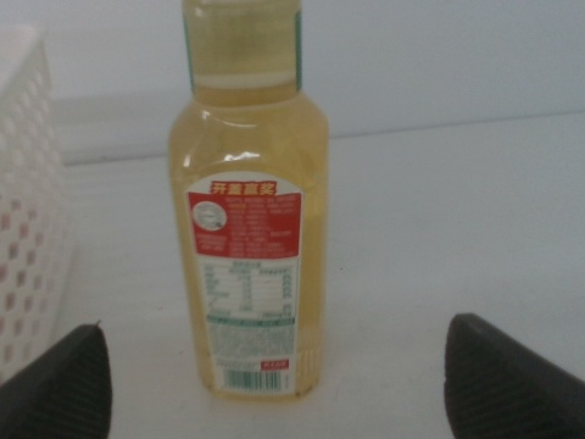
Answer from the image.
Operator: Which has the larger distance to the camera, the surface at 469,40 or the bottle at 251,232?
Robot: surface at 469,40
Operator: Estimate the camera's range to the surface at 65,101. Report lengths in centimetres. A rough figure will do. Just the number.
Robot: 44
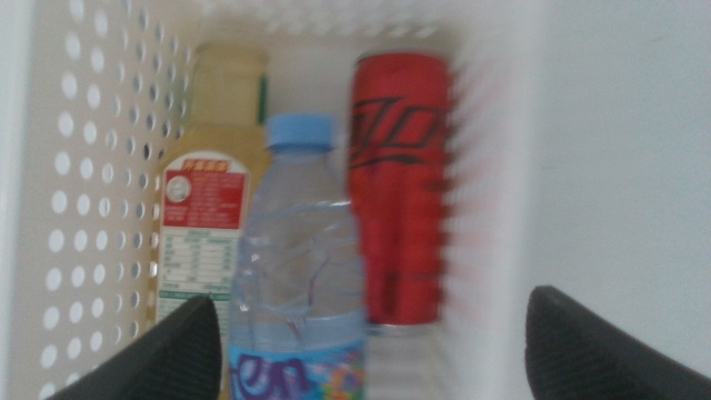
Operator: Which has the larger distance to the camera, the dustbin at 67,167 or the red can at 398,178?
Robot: red can
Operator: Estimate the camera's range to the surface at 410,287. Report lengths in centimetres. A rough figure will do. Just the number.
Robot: 26
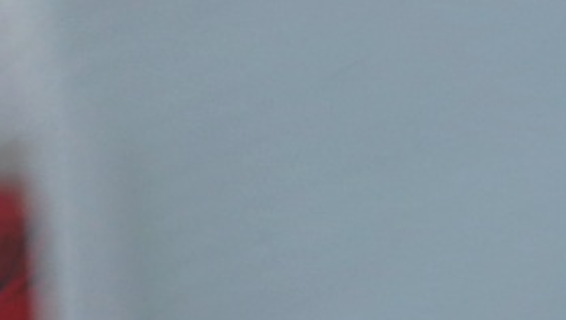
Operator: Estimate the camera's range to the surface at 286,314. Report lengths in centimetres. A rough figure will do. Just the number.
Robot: 43
